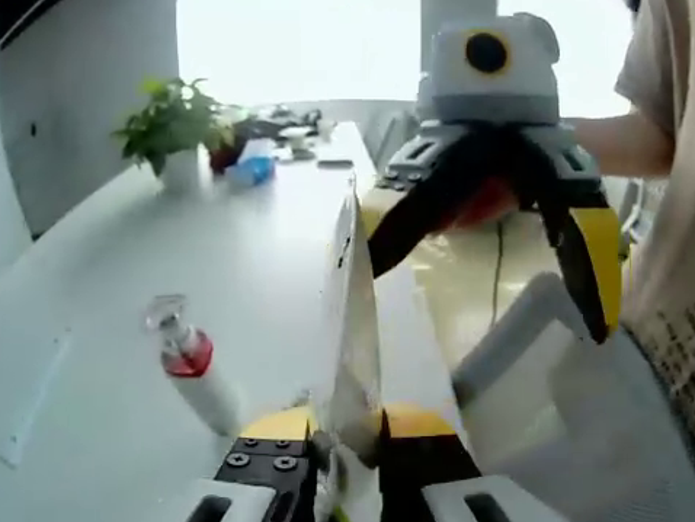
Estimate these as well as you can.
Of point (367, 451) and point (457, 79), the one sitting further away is point (457, 79).
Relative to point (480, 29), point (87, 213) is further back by 25.8 in.
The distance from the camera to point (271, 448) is 3.1 in.
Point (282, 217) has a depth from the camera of 25.5 in.
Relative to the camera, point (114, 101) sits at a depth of 64.0 in.
